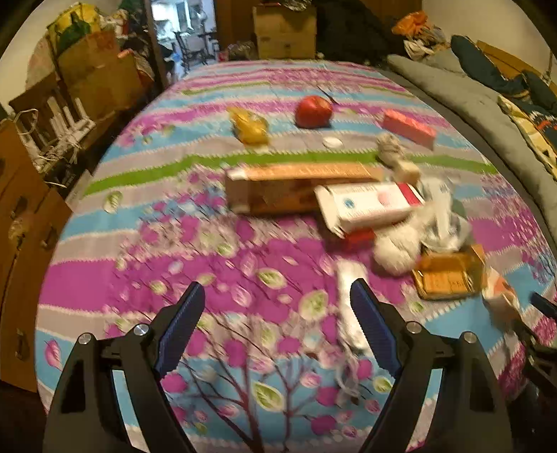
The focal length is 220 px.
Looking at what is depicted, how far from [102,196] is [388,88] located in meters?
0.979

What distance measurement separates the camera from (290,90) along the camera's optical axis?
56.4 cm

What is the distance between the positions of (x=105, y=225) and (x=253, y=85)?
1.977 ft

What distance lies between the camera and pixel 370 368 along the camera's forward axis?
0.142 meters

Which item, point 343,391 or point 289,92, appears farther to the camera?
point 289,92

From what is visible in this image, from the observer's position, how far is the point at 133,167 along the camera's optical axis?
331 millimetres

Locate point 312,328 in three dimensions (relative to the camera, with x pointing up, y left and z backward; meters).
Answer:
(-0.087, -0.029, -0.171)

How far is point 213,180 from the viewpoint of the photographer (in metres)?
0.290

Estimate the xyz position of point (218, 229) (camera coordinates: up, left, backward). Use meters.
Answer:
(-0.004, 0.069, -0.244)

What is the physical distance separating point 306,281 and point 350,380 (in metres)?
0.101

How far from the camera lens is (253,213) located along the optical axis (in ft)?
0.812

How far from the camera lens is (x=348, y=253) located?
220 mm

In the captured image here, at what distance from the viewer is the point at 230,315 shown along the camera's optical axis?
0.179 metres

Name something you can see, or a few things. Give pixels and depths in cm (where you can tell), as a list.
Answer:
- white crumpled wrapper [349, 303]
- patterned bedspread [141, 242]: 23.2 cm

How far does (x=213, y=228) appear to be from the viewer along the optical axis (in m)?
0.245

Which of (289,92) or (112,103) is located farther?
(112,103)

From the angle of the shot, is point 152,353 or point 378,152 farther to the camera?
point 378,152

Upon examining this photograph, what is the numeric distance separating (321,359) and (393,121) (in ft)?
1.598
